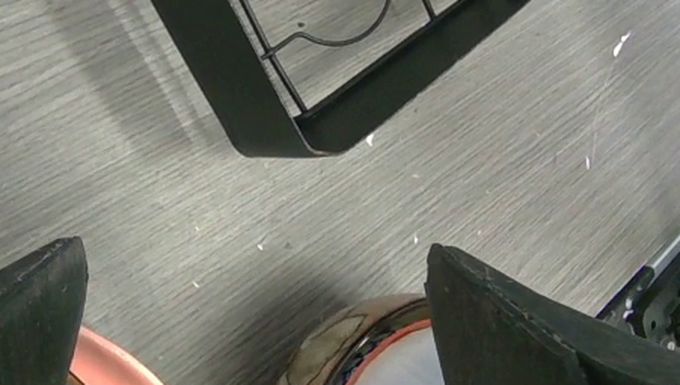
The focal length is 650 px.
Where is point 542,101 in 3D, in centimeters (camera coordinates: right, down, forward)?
(12.2, -5.5, 41.1)

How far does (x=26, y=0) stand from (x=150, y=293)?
122mm

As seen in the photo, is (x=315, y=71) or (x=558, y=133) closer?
(x=315, y=71)

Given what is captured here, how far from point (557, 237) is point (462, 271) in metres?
0.320

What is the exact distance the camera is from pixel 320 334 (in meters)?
0.263

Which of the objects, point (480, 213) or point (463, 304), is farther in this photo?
point (480, 213)

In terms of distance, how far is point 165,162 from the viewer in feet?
0.854

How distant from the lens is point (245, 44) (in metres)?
0.203

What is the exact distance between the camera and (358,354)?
9.60 inches

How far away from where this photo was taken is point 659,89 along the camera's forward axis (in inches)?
19.53

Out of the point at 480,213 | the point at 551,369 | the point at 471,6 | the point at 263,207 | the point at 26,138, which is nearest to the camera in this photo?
the point at 551,369

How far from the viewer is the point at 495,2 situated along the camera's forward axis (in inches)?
12.16

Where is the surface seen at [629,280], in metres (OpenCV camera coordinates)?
(0.200, 0.061, 0.482)

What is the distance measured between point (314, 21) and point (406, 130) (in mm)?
78

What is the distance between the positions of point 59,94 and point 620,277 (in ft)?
1.284

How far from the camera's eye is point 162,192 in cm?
26.0

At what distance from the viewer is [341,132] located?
246 millimetres

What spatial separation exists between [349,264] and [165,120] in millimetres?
117

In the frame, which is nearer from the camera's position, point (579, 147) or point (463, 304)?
point (463, 304)

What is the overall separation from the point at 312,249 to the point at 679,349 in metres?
0.331

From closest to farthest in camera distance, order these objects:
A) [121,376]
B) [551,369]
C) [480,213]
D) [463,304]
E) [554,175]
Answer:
[551,369] < [463,304] < [121,376] < [480,213] < [554,175]

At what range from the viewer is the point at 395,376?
0.230 metres

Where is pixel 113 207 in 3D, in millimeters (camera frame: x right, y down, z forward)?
(-89, 6, 248)
